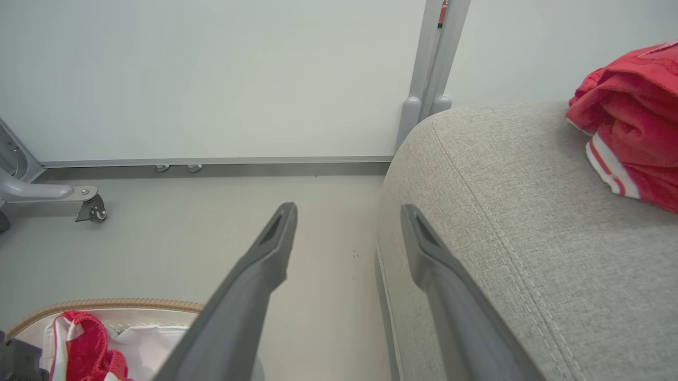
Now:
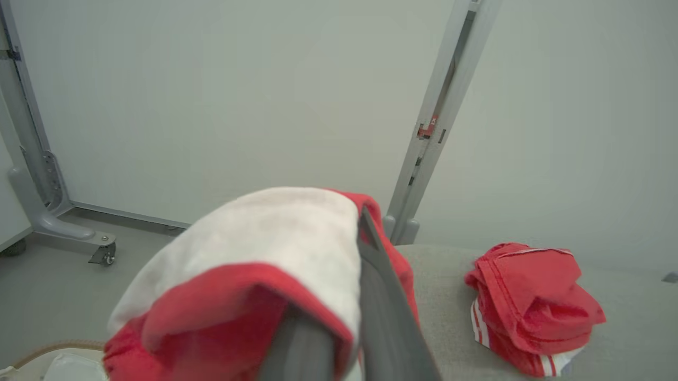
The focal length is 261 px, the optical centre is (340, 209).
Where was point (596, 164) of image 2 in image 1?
out of view
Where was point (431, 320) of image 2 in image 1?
[531, 180]
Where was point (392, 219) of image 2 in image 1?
[416, 100]
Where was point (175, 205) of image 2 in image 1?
[151, 138]
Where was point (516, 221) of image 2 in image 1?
[573, 77]
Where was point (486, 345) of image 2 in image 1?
[633, 195]
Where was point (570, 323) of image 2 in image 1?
out of view
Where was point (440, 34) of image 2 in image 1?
out of view
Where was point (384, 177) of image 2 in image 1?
[399, 40]
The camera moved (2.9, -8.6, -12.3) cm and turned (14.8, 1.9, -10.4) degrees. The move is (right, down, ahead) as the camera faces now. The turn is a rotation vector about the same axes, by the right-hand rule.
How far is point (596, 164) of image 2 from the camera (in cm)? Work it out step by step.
Match in image 1: out of view, so can't triangulate
Estimated depth ≈ 66.4 cm
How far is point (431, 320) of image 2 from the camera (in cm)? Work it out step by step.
Match in image 1: (531, 180)
Lens distortion: small
Corrected for the turn = (531, 180) rotated by (-14.8, -1.9, 10.4) degrees = (518, 282)
Shift in x = 518 − 431 = 87 px
Pixels from centre = 518 − 340 = 178 px
Depth = (focal length × move right − pixels from centre × move ahead) ÷ shift = (261 × 2.9 − 178 × (-12.3)) ÷ 87 = (756.9 − (-2189.4)) ÷ 87 = 2946.3 ÷ 87 = 33.9 cm
